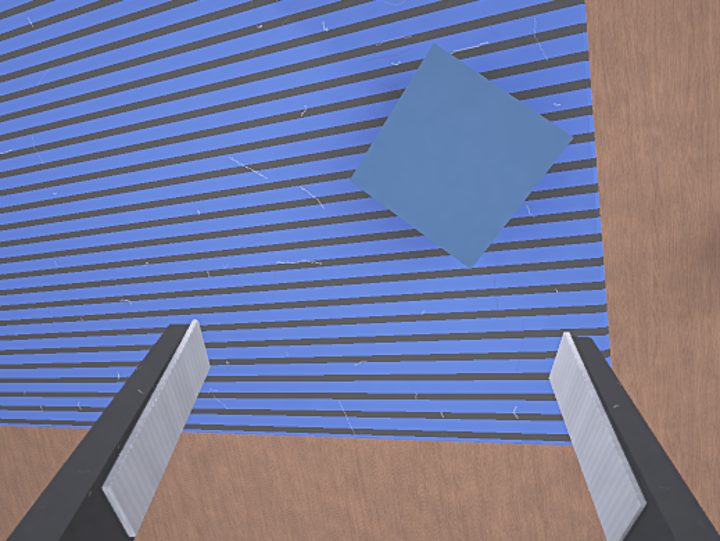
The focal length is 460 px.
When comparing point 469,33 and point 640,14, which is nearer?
point 469,33

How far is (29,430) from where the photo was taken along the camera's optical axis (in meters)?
1.82

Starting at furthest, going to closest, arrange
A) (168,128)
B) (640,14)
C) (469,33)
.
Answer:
(640,14)
(168,128)
(469,33)

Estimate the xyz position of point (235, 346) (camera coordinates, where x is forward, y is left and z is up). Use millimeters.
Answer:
(308, 81, -49)

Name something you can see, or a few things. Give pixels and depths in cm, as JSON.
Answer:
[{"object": "cube", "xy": [458, 156], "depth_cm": 17.0}]

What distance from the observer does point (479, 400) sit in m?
0.26

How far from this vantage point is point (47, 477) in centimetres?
185.2

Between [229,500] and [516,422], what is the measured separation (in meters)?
1.55

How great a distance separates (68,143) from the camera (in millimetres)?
312

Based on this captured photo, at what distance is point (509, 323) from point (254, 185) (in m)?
0.17

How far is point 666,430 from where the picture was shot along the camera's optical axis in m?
1.03

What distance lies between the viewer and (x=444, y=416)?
0.27 meters

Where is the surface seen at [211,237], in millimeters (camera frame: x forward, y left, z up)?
(293, 92, 21)

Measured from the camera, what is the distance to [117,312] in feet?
1.10

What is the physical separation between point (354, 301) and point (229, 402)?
0.12 meters

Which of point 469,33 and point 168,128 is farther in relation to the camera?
point 168,128

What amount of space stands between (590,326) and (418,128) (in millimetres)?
138

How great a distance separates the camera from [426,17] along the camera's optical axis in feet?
0.71
